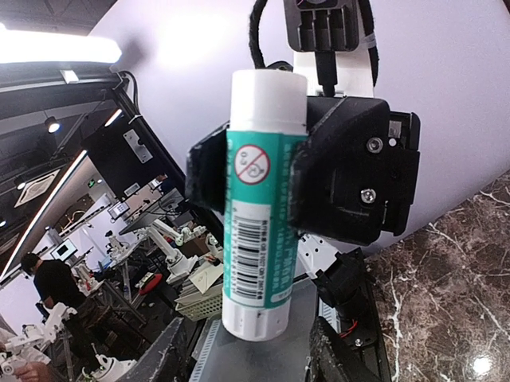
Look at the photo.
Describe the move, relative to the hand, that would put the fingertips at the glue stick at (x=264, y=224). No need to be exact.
Looks like 0.00 m to the right, 0.05 m up and 0.00 m back.

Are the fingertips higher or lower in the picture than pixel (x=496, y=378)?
The fingertips are higher in the picture.

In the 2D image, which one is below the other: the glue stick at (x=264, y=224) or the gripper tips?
In the 2D image, the gripper tips are below the glue stick at (x=264, y=224).

